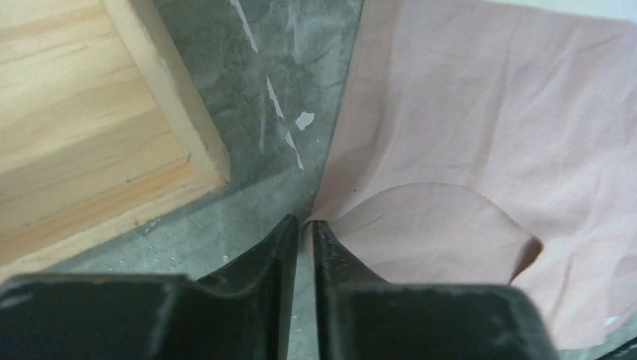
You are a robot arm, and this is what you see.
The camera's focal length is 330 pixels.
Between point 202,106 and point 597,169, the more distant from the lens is point 597,169.
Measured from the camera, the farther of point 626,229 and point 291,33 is point 626,229.
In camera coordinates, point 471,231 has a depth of 18 centimeters.
